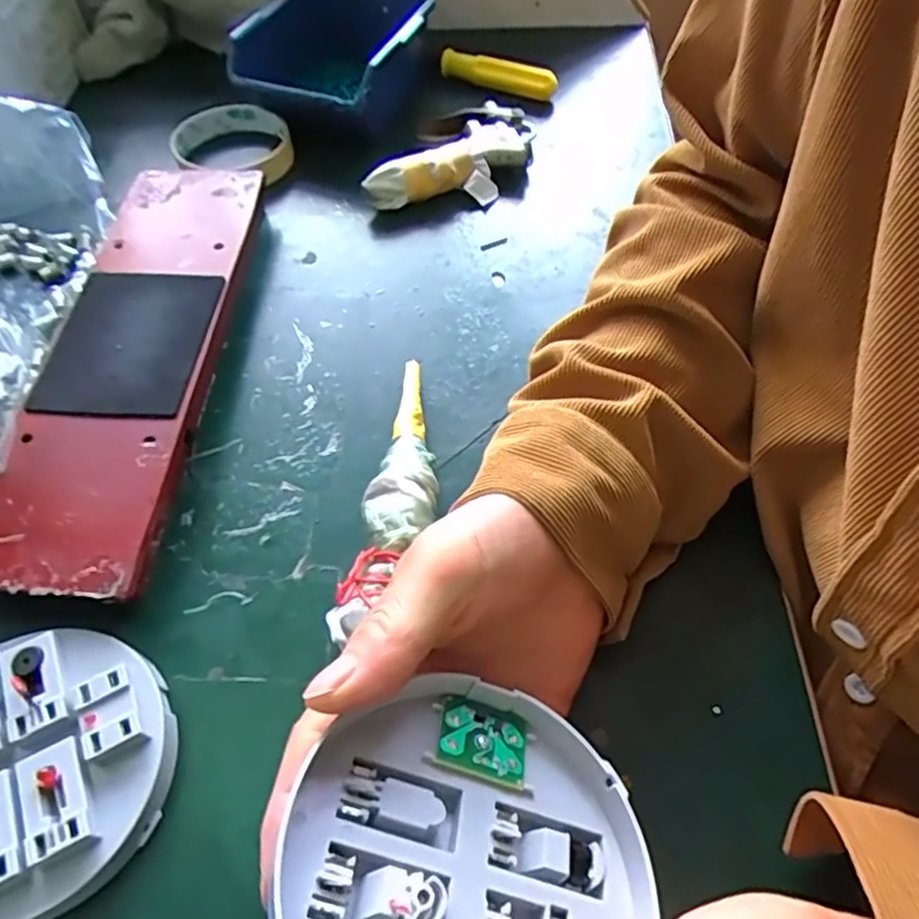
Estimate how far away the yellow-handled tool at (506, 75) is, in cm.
52.0
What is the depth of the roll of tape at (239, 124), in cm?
48.1
